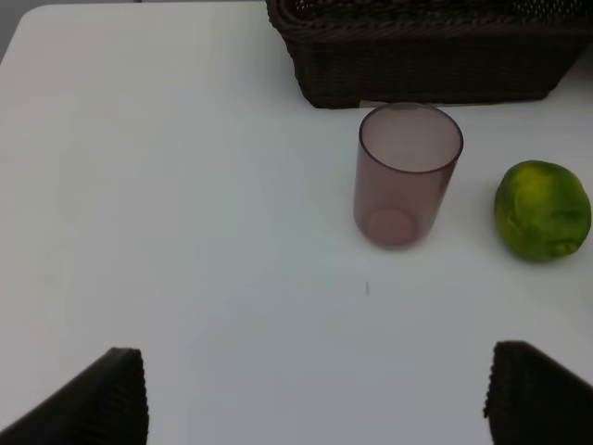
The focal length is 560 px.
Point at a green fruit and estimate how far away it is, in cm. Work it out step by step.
Location: (542, 206)
Opposite edges: (542, 161), (542, 260)
Apparent size = 260 − 161 = 99 px
True size ≈ 7.6 cm
Depth = focal length × true size / apparent size = 560 × 7.6 / 99 = 43.0 cm
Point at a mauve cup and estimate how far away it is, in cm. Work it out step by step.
Location: (410, 146)
Opposite edges: (402, 246), (414, 103)
Apparent size = √((414 − 402)² + (246 − 103)²) = 144 px
True size ≈ 10.6 cm
Depth = focal length × true size / apparent size = 560 × 10.6 / 144 = 41.2 cm
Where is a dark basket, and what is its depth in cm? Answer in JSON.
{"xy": [437, 51], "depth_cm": 46.8}
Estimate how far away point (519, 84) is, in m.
0.512
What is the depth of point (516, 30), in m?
0.443
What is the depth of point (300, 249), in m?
0.437
